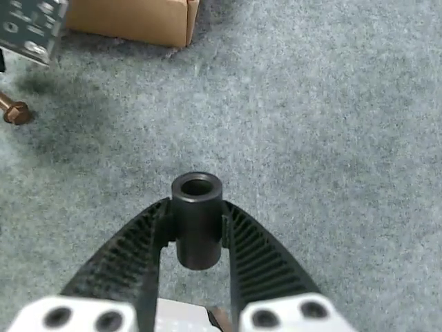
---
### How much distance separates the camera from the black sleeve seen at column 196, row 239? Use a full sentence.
By my estimate, the black sleeve seen at column 196, row 239 is 12 centimetres from the camera.

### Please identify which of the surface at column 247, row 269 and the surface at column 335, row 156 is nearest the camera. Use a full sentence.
Between the surface at column 335, row 156 and the surface at column 247, row 269, the nearer to the camera turns out to be the surface at column 247, row 269.

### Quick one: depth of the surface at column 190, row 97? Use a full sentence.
From the lens, the surface at column 190, row 97 is about 28 centimetres away.

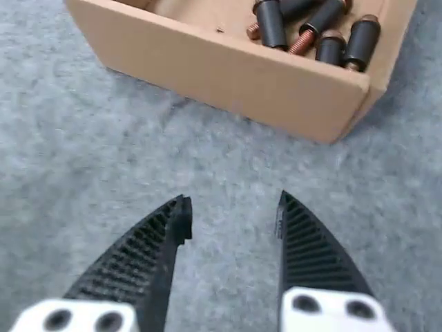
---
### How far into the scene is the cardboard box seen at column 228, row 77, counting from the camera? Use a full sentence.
Seen from the camera, the cardboard box seen at column 228, row 77 lies at a depth of 19 centimetres.

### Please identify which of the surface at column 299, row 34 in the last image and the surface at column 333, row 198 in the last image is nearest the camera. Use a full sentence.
Comparing how far the surface at column 299, row 34 in the last image and the surface at column 333, row 198 in the last image are from the camera, the nearer is the surface at column 333, row 198 in the last image.

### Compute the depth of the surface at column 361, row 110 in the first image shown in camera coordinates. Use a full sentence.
Seen from the camera, the surface at column 361, row 110 in the first image shown lies at a depth of 29 centimetres.

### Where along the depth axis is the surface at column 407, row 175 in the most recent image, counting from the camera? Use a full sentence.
The camera's distance to the surface at column 407, row 175 in the most recent image comes out to 20 centimetres.

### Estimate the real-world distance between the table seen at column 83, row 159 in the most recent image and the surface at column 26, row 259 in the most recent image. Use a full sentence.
The segment joining the table seen at column 83, row 159 in the most recent image and the surface at column 26, row 259 in the most recent image has a length of 7 centimetres.

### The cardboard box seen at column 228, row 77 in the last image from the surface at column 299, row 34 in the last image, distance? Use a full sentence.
Going straight from the cardboard box seen at column 228, row 77 in the last image to the surface at column 299, row 34 in the last image covers 8 centimetres.

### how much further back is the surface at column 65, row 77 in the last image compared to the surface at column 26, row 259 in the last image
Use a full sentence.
Depth-wise, the surface at column 65, row 77 in the last image exceeds the surface at column 26, row 259 in the last image by 5 centimetres.

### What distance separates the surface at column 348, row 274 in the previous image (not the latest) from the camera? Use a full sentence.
The camera is separated from the surface at column 348, row 274 in the previous image (not the latest) by 27 centimetres.

